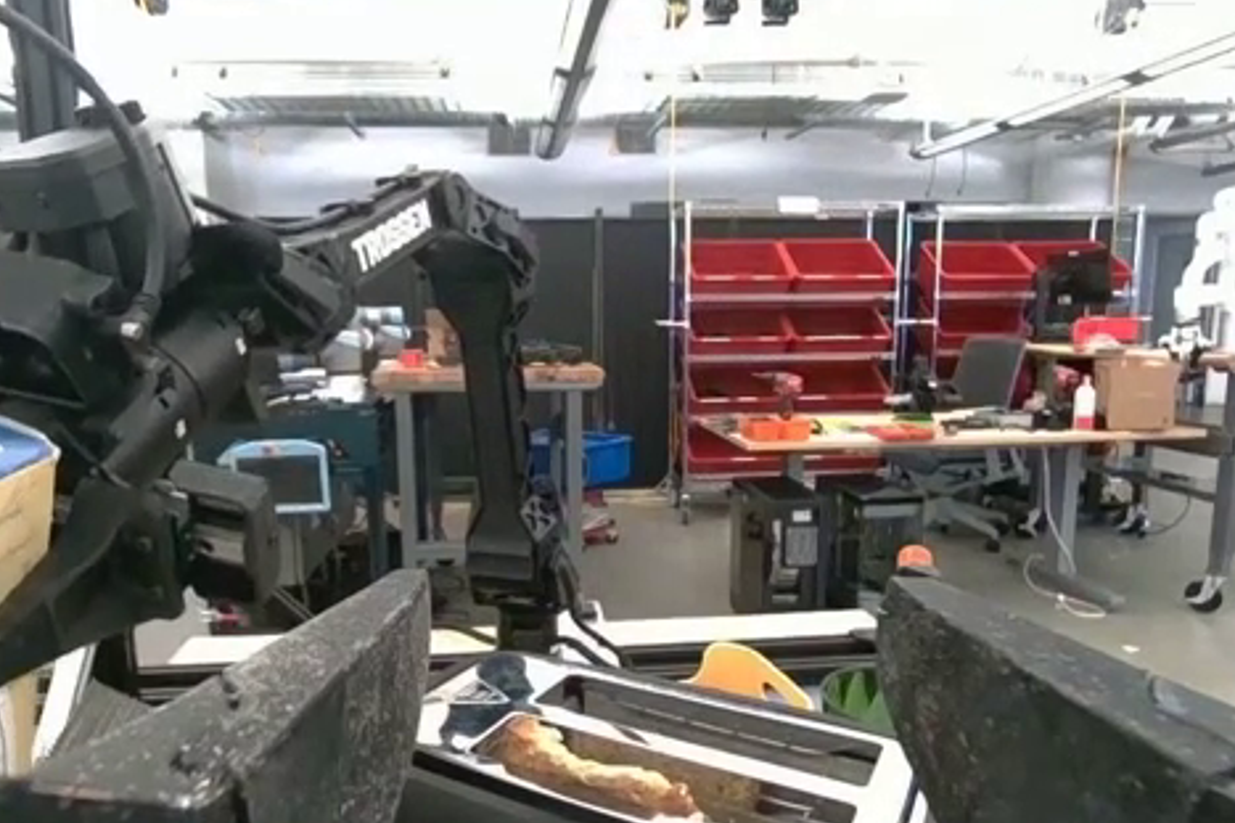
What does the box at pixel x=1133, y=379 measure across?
~0.8 feet
